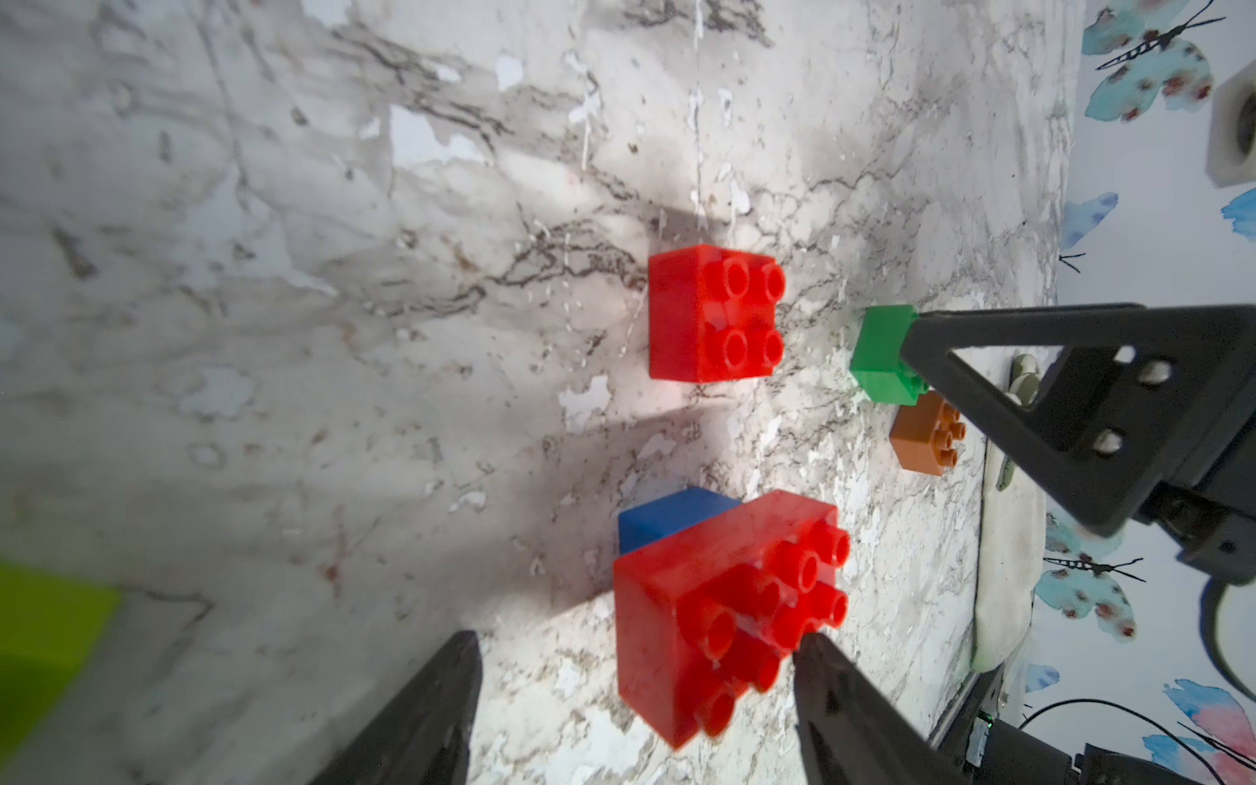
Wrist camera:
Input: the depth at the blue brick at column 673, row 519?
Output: 11.6 centimeters from the camera.
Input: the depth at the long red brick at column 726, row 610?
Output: 8.5 centimeters from the camera.
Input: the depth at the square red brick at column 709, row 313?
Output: 10.8 centimeters from the camera.
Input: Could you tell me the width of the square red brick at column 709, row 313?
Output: Just about 3.4 centimeters.
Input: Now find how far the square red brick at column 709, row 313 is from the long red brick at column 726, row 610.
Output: Approximately 6.2 centimeters.
